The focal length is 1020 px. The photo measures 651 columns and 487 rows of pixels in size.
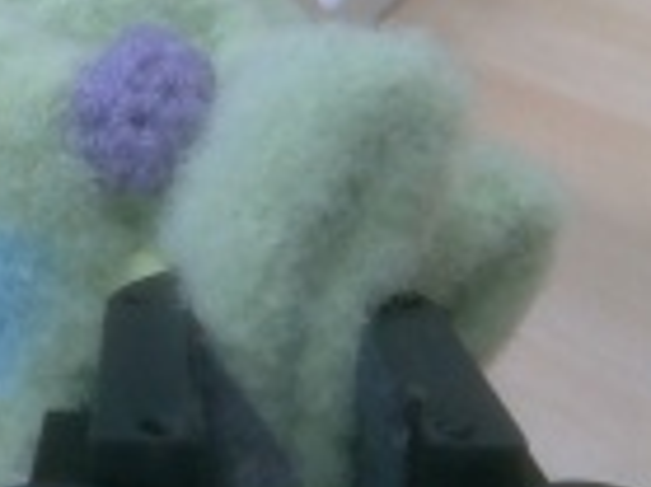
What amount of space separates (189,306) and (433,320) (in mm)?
21

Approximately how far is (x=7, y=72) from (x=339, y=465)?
0.155 ft

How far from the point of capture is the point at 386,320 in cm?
9.1

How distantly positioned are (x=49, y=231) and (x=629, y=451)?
124 millimetres

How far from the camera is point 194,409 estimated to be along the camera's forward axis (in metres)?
0.074

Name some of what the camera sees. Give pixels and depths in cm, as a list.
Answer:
- toy (114,236): 9.5 cm

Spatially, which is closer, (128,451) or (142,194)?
(128,451)

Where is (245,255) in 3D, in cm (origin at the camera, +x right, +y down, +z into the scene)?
(-0.7, 0.1, 8.9)

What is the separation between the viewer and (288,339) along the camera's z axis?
0.294 ft

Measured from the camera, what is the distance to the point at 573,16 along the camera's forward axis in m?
0.244

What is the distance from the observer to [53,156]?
0.301ft

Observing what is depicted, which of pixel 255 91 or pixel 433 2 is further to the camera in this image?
pixel 433 2

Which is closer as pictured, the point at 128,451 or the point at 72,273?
the point at 128,451

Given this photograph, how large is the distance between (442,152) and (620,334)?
0.370 ft

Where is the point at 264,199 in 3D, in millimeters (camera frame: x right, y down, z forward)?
(-6, -4, 89)

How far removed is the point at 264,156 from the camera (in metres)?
0.089

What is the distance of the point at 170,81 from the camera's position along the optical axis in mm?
95

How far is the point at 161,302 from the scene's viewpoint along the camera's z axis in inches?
3.56
